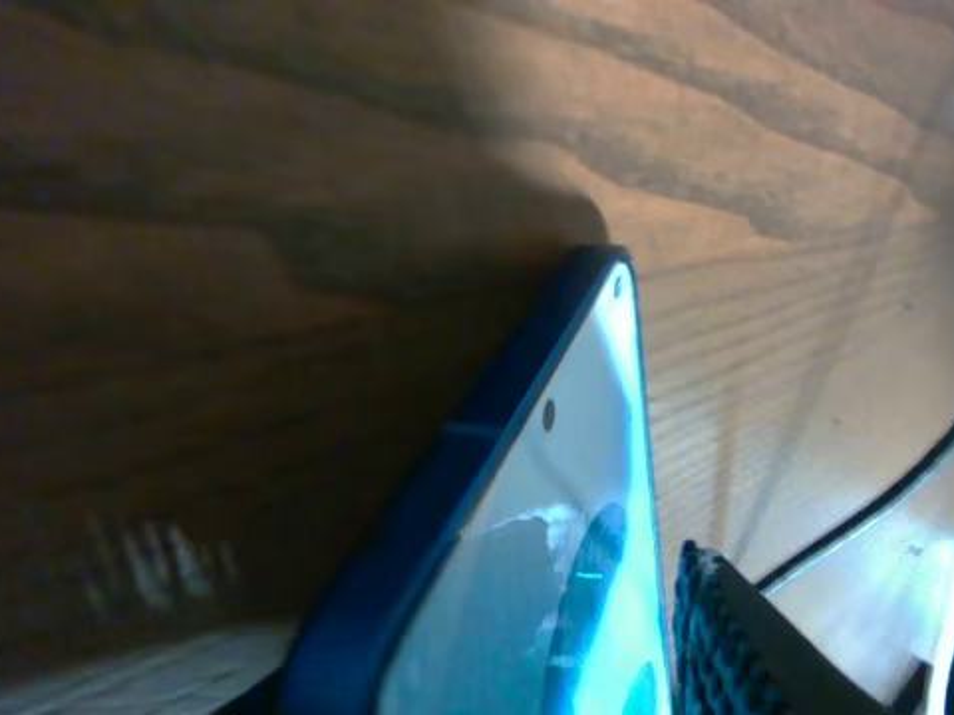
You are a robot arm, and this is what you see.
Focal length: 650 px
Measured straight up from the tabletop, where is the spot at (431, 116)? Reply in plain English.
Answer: It's 0.0 centimeters up.
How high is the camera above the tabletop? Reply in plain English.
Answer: The camera is at 6.8 centimeters.
